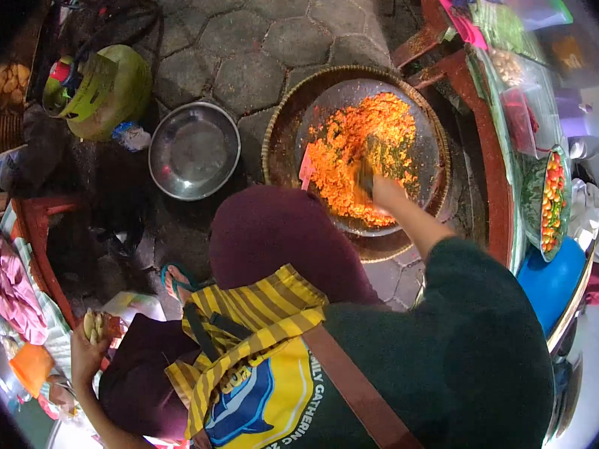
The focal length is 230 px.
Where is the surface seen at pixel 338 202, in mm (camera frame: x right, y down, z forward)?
(93, -52, 549)

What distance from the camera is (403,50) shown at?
0.49 metres

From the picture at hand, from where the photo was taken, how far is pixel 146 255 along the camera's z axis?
0.59 metres

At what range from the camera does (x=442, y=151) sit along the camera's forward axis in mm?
628

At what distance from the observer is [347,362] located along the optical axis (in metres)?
0.17

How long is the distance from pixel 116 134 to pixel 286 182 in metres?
0.47

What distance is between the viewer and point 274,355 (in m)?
0.20

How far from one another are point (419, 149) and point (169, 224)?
0.73m

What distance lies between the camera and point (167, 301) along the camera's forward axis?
0.61 metres

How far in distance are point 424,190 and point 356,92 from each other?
326 mm

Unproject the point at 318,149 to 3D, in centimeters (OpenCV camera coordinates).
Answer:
(4.6, -18.2, 53.4)

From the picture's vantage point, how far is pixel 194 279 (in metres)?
0.59

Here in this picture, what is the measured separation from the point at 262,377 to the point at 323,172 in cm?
45.8

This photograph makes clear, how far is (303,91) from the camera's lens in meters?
0.54

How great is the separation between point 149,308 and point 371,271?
26.62 inches

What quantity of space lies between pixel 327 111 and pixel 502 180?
451 millimetres

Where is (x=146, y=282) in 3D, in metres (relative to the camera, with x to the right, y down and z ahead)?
(-0.495, 0.184, 0.607)

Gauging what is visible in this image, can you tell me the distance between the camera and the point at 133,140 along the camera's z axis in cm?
46.2
